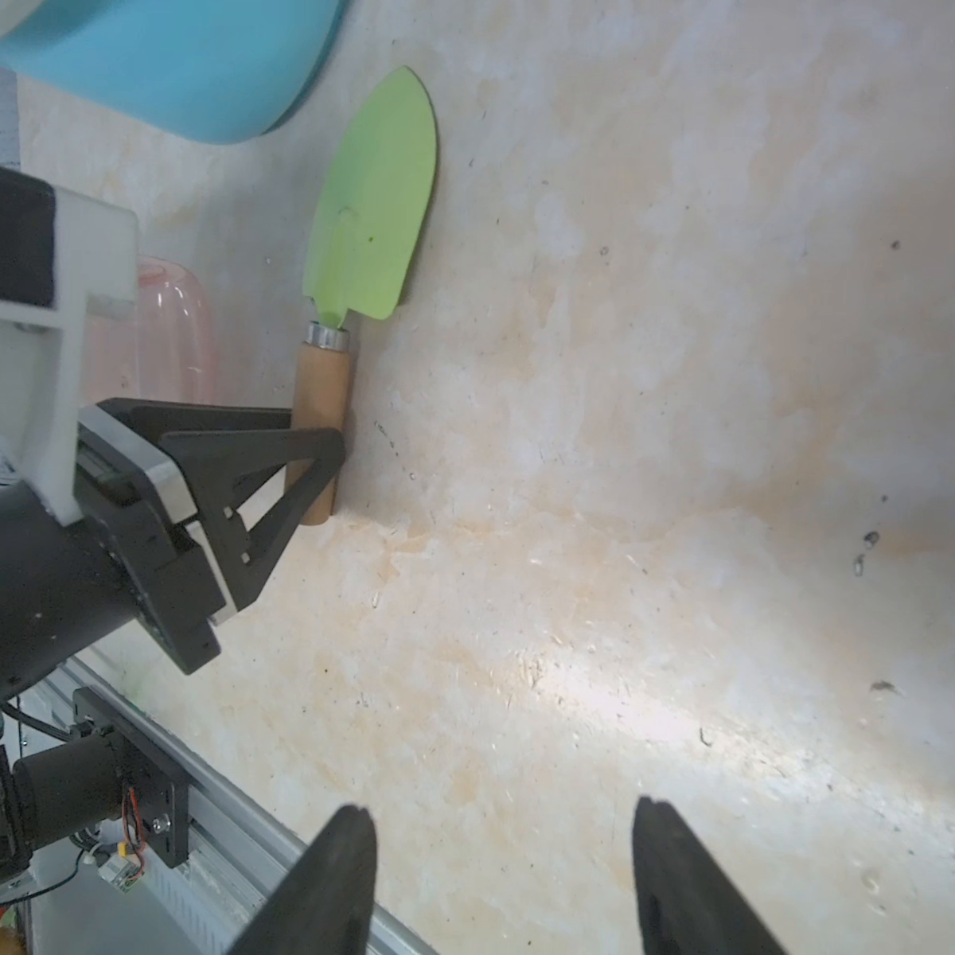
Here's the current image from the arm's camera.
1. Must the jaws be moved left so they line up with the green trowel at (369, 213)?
Yep.
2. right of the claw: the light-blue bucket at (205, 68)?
Nope.
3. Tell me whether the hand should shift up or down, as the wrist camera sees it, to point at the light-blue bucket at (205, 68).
Up.
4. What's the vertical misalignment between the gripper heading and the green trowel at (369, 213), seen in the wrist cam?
0.090 metres up.
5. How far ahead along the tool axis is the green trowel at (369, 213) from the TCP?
About 0.188 metres.
